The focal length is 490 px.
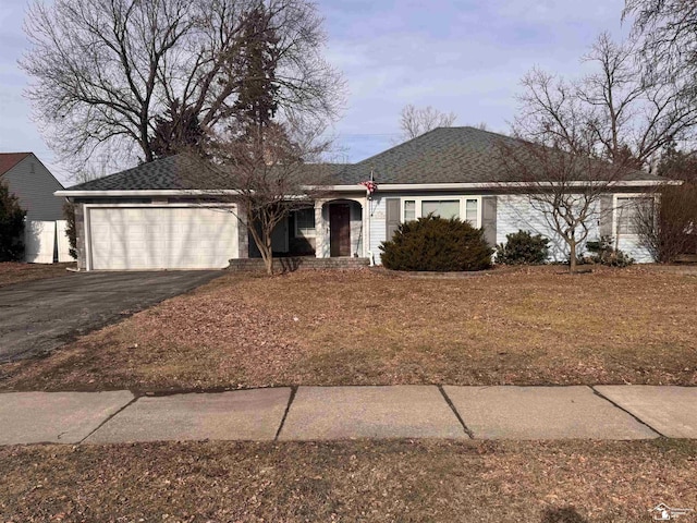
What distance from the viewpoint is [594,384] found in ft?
15.2

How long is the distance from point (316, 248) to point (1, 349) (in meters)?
11.0

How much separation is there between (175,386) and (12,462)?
161 cm

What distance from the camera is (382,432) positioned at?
364 cm

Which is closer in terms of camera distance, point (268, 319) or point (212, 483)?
point (212, 483)

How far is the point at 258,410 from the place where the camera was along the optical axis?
4109mm

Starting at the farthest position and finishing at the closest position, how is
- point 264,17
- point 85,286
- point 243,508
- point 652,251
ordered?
point 264,17
point 652,251
point 85,286
point 243,508

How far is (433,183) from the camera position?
49.3 feet

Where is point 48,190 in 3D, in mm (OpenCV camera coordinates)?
(-21847, -5194, 35656)

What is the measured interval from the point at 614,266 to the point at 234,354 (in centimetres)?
1209

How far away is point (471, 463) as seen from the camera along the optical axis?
3.14 metres

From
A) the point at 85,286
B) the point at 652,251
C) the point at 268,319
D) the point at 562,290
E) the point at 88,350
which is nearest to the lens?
the point at 88,350

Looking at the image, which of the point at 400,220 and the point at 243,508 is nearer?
the point at 243,508

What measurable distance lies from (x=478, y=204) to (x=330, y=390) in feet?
39.5

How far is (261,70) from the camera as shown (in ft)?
91.1

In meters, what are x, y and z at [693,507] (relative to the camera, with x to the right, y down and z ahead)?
(1.84, 1.31, 2.61)

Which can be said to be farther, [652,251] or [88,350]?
[652,251]

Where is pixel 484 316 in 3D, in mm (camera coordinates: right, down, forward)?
(2131, 864, 7695)

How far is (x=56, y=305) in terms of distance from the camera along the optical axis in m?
9.27

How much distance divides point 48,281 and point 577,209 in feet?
51.1

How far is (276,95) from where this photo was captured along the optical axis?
28.5m

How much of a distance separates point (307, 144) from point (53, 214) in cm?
3148

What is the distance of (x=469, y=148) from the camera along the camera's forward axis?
57.9 feet
